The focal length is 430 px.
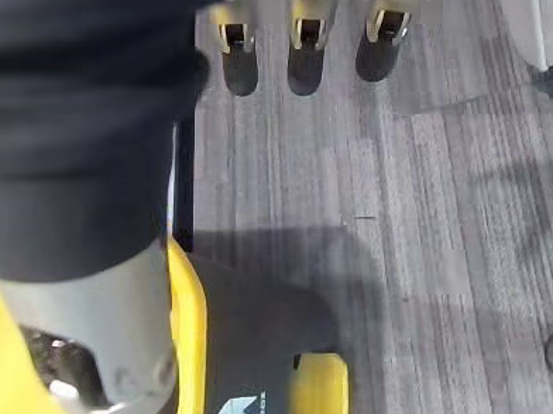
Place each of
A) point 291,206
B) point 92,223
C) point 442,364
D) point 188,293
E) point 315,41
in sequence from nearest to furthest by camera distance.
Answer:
point 92,223 < point 315,41 < point 188,293 < point 442,364 < point 291,206

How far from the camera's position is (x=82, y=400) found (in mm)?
77

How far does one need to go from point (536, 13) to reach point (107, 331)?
405 mm

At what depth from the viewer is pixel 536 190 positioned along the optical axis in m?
0.60

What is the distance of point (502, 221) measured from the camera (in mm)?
607

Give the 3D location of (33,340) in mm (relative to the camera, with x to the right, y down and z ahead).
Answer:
(-39, 21, 67)

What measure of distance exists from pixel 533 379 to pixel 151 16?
63.9 cm

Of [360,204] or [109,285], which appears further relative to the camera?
[360,204]

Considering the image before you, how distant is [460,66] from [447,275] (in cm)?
33.2

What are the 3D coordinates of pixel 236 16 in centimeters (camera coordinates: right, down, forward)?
(-1.3, -6.1, 13.4)

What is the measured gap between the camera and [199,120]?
1.00m

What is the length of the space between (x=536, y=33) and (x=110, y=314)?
1.378 ft

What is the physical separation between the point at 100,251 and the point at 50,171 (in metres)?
0.02

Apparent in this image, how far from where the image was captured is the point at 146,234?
6.6 cm

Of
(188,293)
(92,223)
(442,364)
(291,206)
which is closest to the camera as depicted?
(92,223)

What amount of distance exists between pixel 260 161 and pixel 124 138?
804 millimetres

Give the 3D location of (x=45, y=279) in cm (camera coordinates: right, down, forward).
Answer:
(-3.4, 1.1, 6.0)

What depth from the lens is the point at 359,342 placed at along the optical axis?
25.71 inches

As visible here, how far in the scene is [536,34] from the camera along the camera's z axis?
36.7 centimetres

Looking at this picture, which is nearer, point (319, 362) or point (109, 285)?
point (109, 285)

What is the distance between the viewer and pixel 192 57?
0.06 m

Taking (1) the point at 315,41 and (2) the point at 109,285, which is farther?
(1) the point at 315,41

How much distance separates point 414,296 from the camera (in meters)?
0.63
